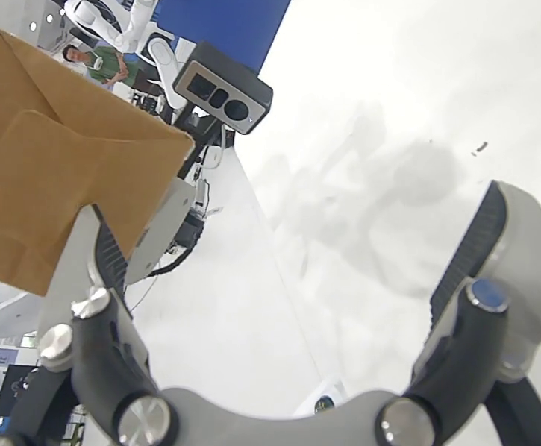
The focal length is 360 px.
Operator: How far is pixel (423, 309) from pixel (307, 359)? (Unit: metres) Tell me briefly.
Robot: It's about 1.2 meters.
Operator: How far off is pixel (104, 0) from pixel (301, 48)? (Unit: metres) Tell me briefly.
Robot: ~2.2 meters
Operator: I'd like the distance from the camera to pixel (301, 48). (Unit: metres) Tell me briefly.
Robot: Estimated at 0.5 meters.
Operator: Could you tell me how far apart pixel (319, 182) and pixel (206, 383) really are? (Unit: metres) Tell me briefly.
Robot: Just about 2.0 meters.
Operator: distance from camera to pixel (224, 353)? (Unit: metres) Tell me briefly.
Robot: It's 2.0 meters away.
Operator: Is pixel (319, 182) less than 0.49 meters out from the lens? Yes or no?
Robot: Yes.
